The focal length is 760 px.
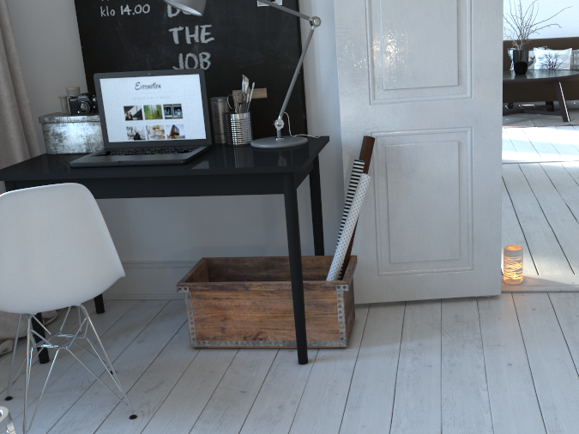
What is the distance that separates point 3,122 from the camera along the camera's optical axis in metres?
3.24

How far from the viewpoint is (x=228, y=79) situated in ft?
10.8

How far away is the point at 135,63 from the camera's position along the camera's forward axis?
335 cm

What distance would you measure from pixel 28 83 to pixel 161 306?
1.16m

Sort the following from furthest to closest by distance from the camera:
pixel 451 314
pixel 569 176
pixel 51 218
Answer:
pixel 569 176, pixel 451 314, pixel 51 218

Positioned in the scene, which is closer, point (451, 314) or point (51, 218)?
point (51, 218)

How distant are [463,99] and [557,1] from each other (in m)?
7.25

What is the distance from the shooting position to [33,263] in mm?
2283

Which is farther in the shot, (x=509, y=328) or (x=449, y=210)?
(x=449, y=210)

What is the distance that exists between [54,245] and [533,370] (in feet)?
5.40

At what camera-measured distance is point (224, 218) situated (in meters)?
3.51

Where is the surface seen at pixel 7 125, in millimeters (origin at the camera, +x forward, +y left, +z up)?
(3234, 1152, 371)

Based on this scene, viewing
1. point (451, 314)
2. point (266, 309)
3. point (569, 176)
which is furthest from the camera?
point (569, 176)

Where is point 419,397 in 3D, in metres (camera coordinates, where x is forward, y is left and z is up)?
(2.49, -0.43, -0.60)

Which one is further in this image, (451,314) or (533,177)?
(533,177)

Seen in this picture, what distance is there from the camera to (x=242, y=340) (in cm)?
299

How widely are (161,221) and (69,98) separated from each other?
695 mm

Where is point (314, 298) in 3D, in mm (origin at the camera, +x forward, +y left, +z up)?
(2882, -95, -308)

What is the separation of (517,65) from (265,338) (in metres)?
6.48

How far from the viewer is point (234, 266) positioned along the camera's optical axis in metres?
3.23

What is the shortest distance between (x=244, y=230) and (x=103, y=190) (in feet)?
2.83

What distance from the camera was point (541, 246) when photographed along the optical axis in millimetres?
3990

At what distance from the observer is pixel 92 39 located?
11.0 ft
